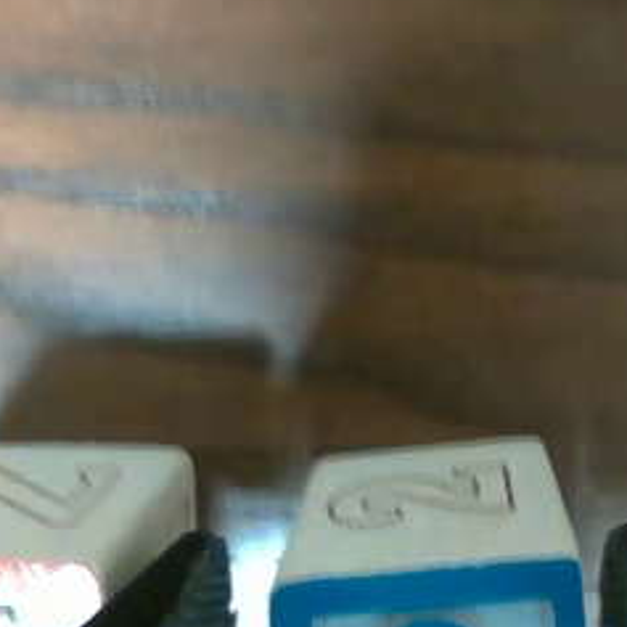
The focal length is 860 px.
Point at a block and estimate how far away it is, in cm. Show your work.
Pixel: (427, 593)
Edge pixels: (271, 619), (579, 596)
Size in the image = sqrt((579 - 271)**2 + (619 - 596)**2) = 309 px
Actual size ~ 2.8 cm
Distance from the camera = focal length * actual size / size in the image = 860 * 2.8 / 309 = 7.8 cm
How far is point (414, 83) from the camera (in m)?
0.101
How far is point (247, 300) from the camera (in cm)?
10.6
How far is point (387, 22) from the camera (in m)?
0.100
